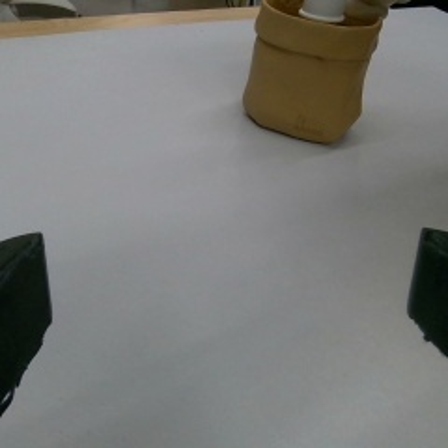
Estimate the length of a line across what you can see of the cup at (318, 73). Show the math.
True size ≈ 7.1 cm
Edge pixels: (253, 60), (363, 83)
Apparent size = √((363 − 253)² + (83 − 60)²) = 112 px
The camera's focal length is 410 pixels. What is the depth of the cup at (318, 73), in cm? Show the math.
Distance from the camera = focal length × true size ÷ apparent size = 410 × 7.1 ÷ 112 = 26.0 cm
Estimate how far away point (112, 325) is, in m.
0.17
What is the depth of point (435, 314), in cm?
8.3
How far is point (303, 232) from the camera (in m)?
0.22
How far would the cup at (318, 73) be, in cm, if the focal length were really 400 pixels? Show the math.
Distance from the camera = focal length × true size ÷ apparent size = 400 × 7.1 ÷ 112 = 25.4 cm
